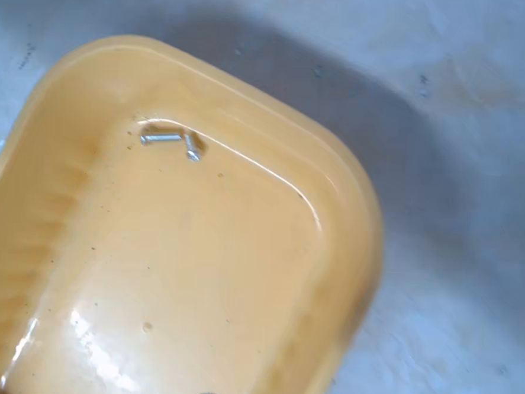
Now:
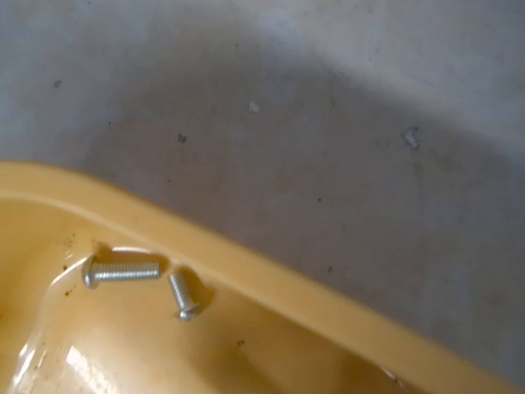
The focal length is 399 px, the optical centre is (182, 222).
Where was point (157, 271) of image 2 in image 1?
[179, 136]
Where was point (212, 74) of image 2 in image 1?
[217, 34]
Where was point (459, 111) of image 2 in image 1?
[343, 58]
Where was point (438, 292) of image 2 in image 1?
hidden
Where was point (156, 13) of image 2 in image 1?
[190, 1]
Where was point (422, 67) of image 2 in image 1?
[325, 35]
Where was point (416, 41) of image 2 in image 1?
[323, 21]
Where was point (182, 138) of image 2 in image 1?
hidden
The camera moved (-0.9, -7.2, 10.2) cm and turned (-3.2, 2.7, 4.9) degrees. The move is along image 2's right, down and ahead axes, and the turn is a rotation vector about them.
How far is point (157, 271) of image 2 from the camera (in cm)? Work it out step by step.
Match in image 1: (179, 136)
Lens distortion: small, but non-square pixels can throw off triangulation
Depth by eye ~ 12.1 cm
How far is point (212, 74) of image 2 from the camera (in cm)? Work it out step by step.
Match in image 1: (217, 34)
Lens distortion: small, but non-square pixels can throw off triangulation
Depth by eye ~ 12.1 cm
